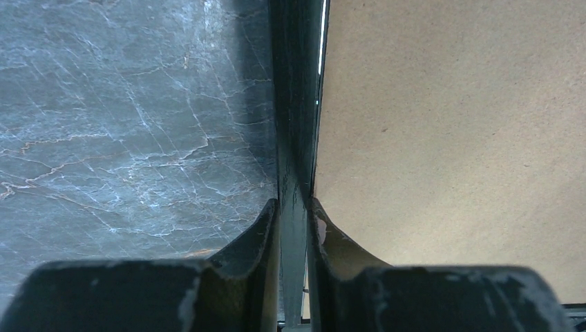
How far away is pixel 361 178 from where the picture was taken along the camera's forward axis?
14.8cm

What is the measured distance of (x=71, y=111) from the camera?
0.385 feet

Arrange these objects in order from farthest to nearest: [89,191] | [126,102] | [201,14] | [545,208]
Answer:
[545,208], [89,191], [126,102], [201,14]

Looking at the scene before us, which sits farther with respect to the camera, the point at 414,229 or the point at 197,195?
the point at 414,229

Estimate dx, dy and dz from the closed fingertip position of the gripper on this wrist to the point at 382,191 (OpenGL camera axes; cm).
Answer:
(4.6, 0.6, -0.5)

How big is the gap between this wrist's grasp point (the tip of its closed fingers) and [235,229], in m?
0.057

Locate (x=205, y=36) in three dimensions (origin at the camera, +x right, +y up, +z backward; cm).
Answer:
(-3.1, 4.4, -9.9)

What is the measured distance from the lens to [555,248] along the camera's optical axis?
21.4 cm

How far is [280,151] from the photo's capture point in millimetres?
132

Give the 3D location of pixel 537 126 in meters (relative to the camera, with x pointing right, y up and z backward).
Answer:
(0.105, 0.018, -0.129)

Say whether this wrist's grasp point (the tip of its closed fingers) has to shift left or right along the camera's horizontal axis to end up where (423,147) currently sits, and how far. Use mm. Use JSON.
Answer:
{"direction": "right", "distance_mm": 61}

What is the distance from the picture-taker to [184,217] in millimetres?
175

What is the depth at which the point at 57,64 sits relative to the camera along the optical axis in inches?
4.07

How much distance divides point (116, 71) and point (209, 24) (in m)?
0.040

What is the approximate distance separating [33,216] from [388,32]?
20.4cm

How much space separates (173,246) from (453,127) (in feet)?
0.590

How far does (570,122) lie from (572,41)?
0.041 metres

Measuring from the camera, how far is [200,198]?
0.162 meters

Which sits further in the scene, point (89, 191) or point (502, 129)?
point (89, 191)

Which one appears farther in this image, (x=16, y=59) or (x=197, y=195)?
(x=197, y=195)

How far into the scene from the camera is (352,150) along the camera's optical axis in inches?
5.34

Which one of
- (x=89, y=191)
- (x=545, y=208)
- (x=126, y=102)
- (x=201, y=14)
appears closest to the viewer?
(x=201, y=14)

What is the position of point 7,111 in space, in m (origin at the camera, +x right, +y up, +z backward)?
(-0.113, 0.022, -0.116)

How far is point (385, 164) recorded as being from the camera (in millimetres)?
142

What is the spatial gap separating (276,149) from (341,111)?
3.6cm

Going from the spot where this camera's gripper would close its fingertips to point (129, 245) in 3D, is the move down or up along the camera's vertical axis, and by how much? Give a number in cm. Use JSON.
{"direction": "down", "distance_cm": 3.3}

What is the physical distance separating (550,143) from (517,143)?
0.62 inches
